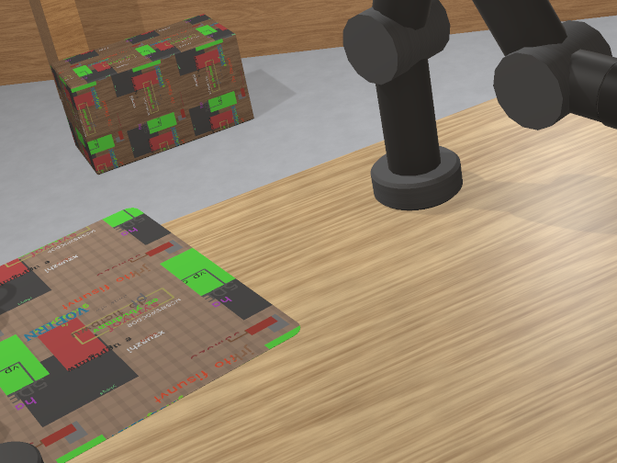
the point at column 226, row 222 depth (from camera) (centimetres) ... 126.8
true distance the point at column 39, row 300 to the point at column 590, row 208 (centimetres) ... 61.7
camera range to the point at column 38, row 222 (centimetres) ... 289.5
additional distance the point at column 39, row 300 beyond the point at column 515, row 61 (centimetres) ... 17.3
the point at column 490, row 168 z distance from camera (centimetres) ... 126.8
the point at column 590, row 208 z distance from camera (centimetres) ... 115.2
